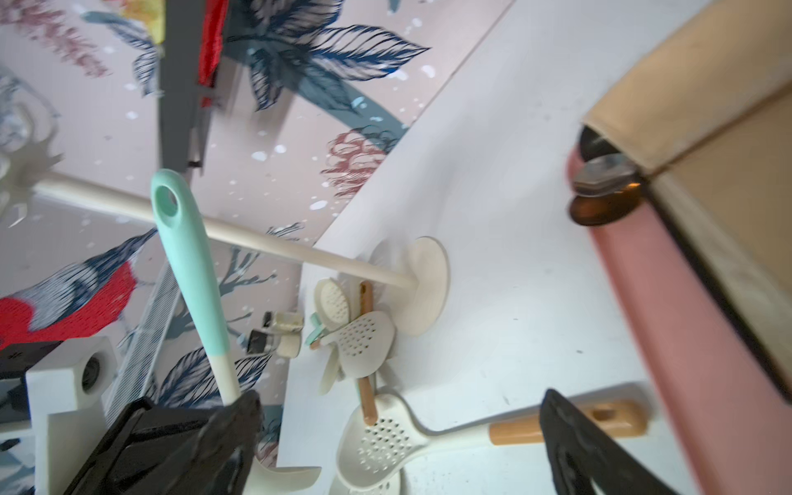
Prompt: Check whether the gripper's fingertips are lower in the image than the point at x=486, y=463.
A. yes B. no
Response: B.

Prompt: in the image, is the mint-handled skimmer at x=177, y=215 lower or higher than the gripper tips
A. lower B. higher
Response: B.

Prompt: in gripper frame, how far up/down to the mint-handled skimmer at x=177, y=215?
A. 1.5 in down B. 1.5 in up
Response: B.

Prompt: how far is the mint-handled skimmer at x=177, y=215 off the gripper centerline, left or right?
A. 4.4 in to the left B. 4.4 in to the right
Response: A.

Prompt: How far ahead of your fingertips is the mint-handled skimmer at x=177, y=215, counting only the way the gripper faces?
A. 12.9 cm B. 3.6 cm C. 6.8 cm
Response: C.

